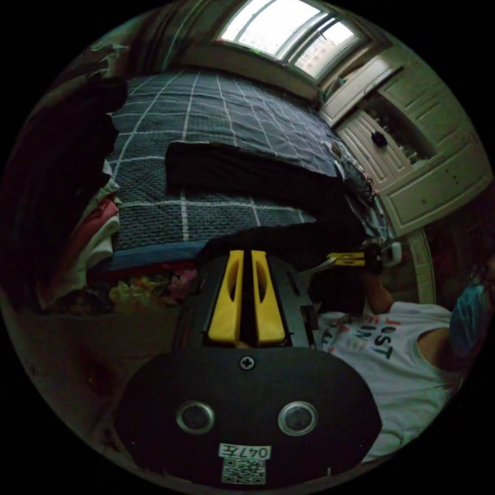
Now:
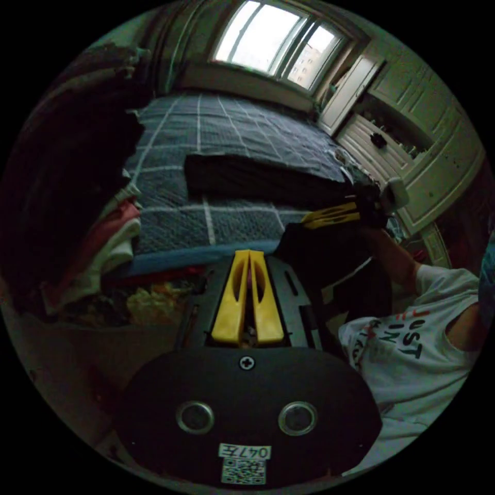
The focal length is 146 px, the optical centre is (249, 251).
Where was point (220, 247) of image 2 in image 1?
[193, 244]
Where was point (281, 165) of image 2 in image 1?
[270, 156]
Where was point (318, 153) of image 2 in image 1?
[313, 143]
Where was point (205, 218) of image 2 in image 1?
[181, 214]
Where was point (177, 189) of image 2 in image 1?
[156, 182]
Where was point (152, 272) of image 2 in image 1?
[130, 267]
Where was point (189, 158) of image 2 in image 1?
[171, 147]
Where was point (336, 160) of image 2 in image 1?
[332, 153]
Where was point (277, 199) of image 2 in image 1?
[258, 193]
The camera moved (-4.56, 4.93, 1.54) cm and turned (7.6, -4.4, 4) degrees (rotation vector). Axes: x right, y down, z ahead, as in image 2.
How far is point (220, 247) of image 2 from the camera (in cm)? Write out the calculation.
In image 1: (193, 244)
Lens distortion: small
Without the rotation = (193, 244) rotated by (-7.6, 4.4, -4) degrees = (206, 267)
Parallax in y = 267 − 247 = 20 px
Pixels from centre = 267 − 251 = 16 px
Depth = (focal length × move down − pixels from centre × move ahead) / parallax = (146 × 4.93 − 16 × 1.54) / 20 = (719.78 − 24.64) / 20 = 695.14 / 20 = 34.8 cm
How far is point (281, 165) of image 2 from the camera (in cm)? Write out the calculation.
In image 1: (270, 156)
Lens distortion: too large to triangulate
Depth by eye ≈ 67.6 cm
